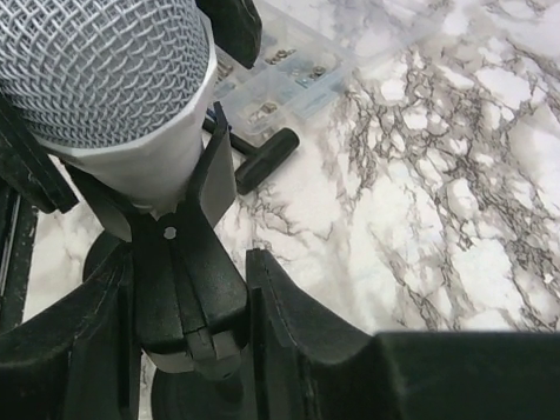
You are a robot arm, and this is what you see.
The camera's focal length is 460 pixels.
[request] Left of the end effector or right of it, where's the white mic? Return JSON.
[reply] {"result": "left"}
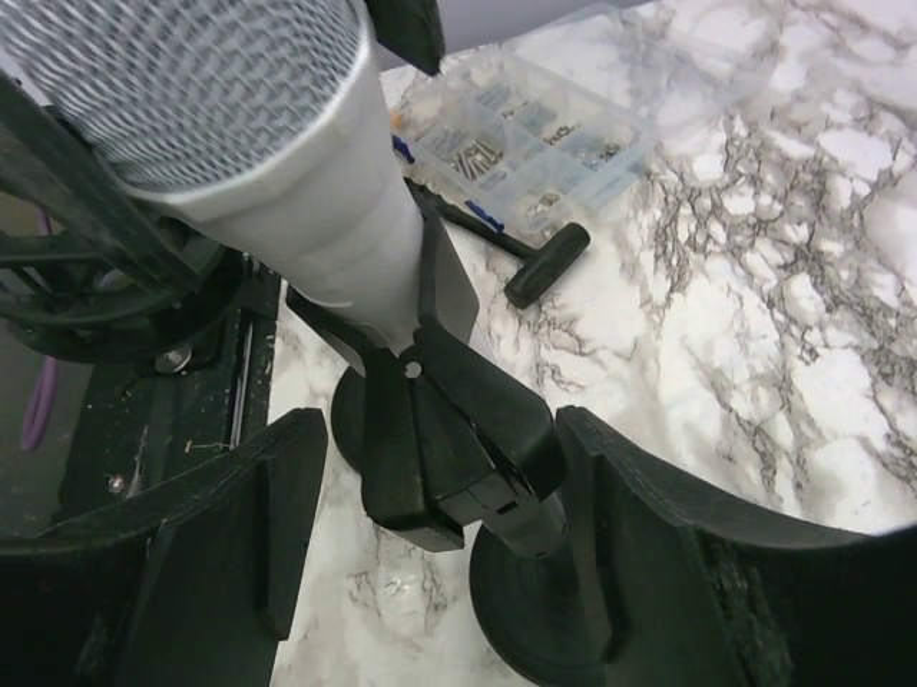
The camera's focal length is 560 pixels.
[request] Left of the end effector or right of it, where's the white mic? Return JSON.
[reply] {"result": "left"}
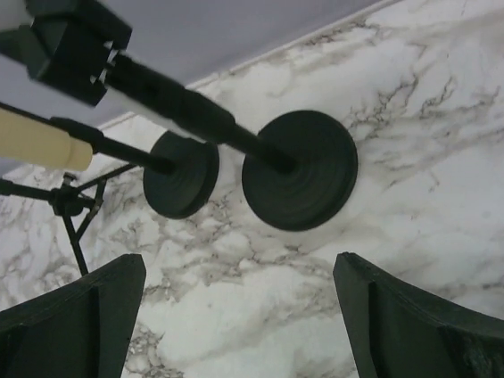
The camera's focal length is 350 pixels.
[request] Left of the end effector or right of it, where's the stand near (67,200)? Return JSON.
[reply] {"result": "left"}
